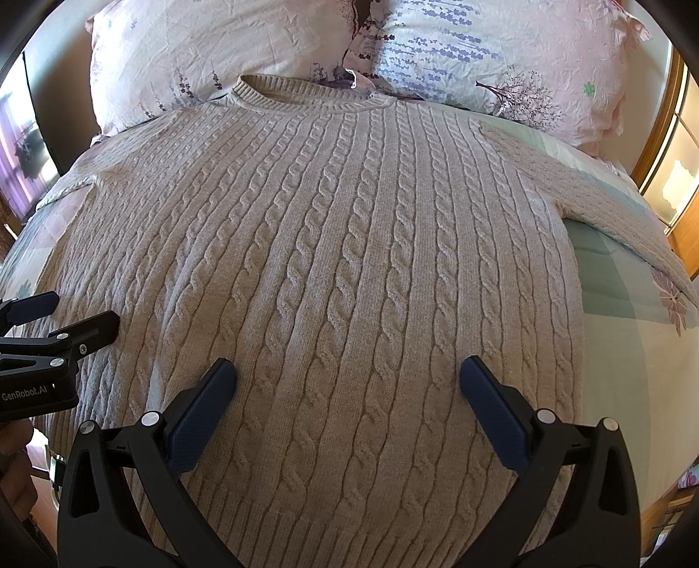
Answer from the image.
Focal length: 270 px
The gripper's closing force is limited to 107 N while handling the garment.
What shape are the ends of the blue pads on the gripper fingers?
The ends of the blue pads are rounded.
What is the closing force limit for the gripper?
107 N
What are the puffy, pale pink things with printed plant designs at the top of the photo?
They are pillows.
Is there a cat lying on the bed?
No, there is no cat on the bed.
Tell me how far it is between the sweater at (542, 327) and the spot at pixel (226, 424).
6.2 inches
